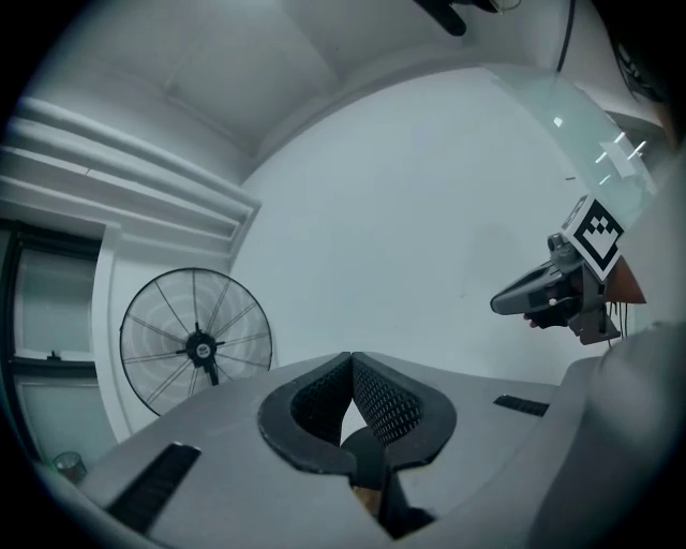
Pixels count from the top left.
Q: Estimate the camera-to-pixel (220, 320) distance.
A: 69.3 centimeters.
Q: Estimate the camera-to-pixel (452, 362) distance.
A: 50.2 centimeters.
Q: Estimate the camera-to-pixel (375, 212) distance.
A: 71.4 centimeters.
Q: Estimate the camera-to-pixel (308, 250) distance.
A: 86.5 centimeters.
